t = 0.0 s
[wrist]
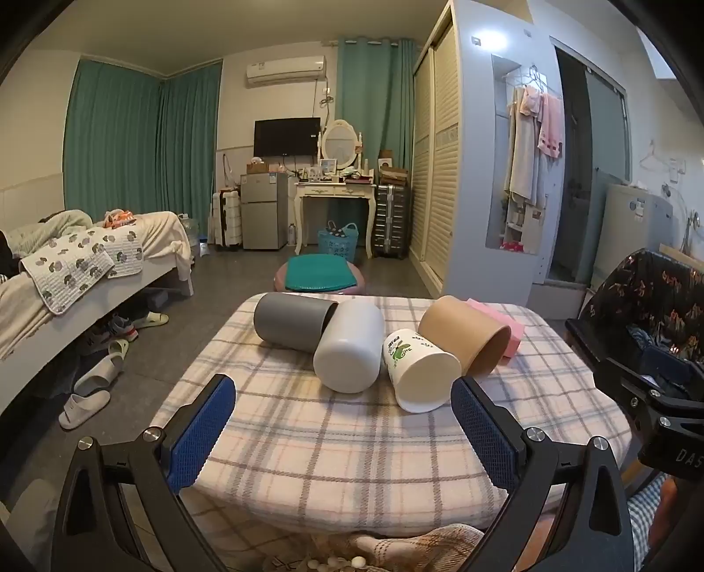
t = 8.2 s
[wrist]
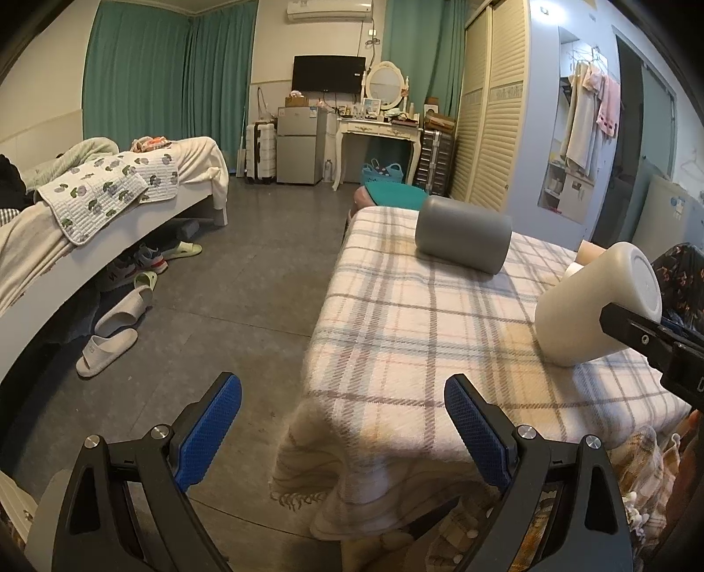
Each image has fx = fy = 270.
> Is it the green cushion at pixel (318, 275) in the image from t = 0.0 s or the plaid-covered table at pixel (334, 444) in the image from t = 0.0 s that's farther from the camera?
green cushion
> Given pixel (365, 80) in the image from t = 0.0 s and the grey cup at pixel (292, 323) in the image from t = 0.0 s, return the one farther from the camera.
pixel (365, 80) in the image from t = 0.0 s
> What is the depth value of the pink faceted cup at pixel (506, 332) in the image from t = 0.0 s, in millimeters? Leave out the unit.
273
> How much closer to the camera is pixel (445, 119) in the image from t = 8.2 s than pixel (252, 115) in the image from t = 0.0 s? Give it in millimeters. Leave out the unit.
513
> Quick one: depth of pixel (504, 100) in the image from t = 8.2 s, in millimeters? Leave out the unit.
1107
